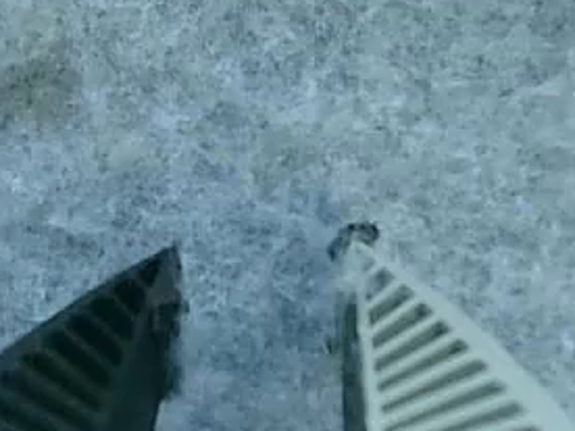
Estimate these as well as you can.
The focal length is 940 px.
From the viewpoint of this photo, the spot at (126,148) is 13 centimeters away.
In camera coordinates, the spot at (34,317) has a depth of 14 centimeters.
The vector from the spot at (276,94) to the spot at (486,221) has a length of 3 centimeters.
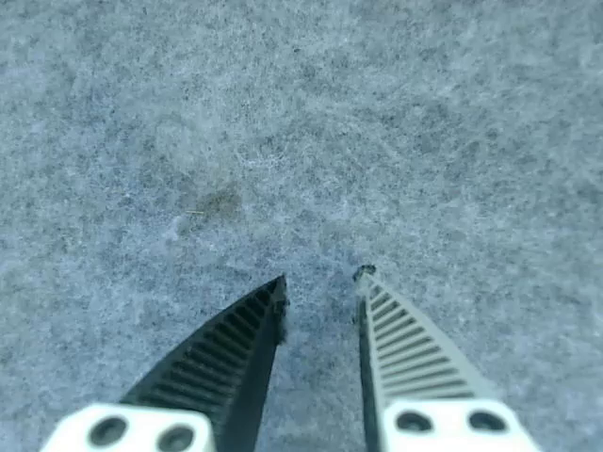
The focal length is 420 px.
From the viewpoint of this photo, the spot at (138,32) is 15 centimeters away.
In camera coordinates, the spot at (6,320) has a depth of 15 centimeters.
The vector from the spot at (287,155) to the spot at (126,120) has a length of 6 centimeters.
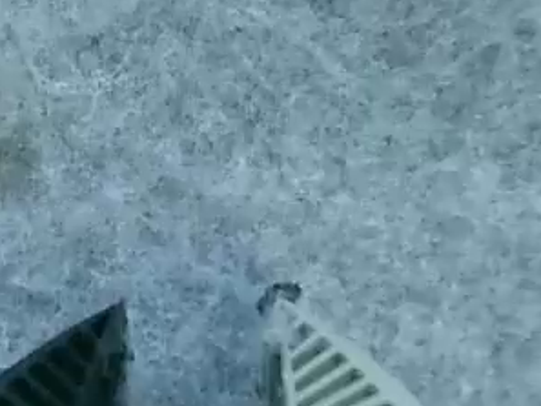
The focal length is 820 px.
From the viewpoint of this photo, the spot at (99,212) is 13 centimeters away.
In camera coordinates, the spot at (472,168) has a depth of 13 centimeters.
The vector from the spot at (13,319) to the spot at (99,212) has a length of 2 centimeters.
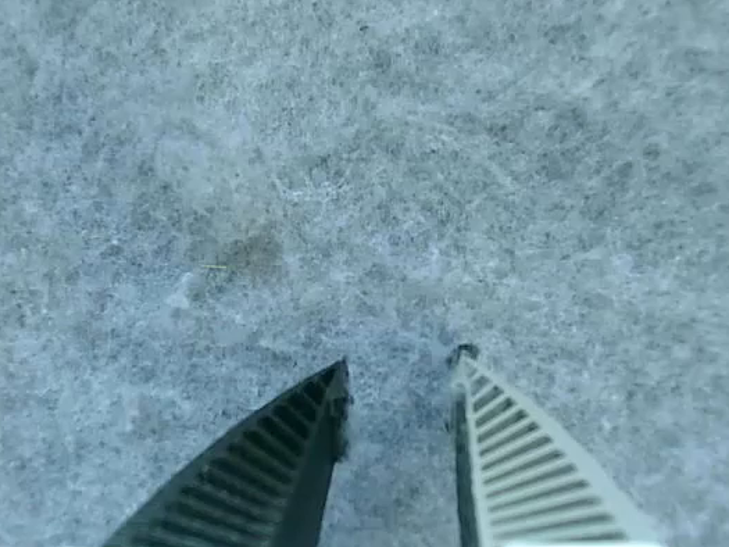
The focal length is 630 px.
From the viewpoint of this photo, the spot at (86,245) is 15 centimeters away.
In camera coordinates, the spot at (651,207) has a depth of 12 centimeters.
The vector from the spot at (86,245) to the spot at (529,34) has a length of 11 centimeters.
